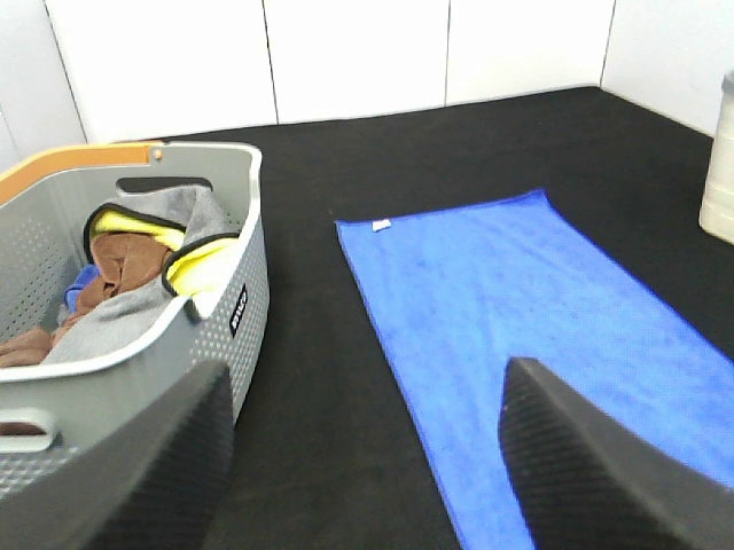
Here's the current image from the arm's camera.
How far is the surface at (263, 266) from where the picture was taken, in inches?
Approximately 24.2 inches.
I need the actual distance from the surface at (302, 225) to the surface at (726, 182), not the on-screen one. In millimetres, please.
They're about 566 millimetres apart.
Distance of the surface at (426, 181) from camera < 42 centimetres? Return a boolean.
False
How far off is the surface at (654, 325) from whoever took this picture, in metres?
Somewhere near 0.617 metres.
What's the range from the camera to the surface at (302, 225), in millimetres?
It's roughly 829 millimetres from the lens.
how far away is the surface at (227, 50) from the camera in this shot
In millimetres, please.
It's about 1092 millimetres away.
